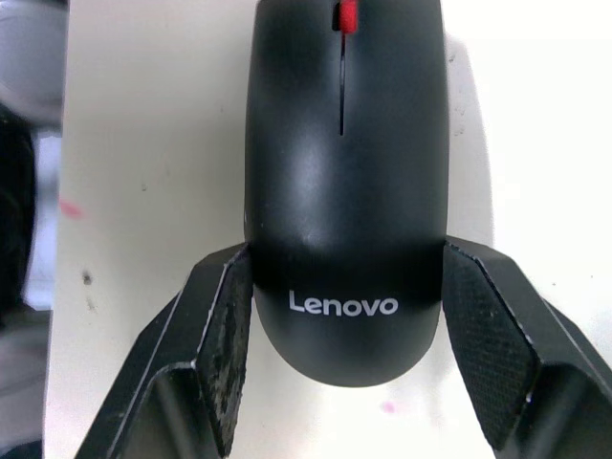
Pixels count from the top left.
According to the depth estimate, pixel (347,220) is 83 millimetres from the camera.
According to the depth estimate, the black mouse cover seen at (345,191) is 83 millimetres from the camera.
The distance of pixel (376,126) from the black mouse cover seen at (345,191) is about 17 millimetres.
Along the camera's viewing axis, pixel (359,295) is 84 millimetres out.
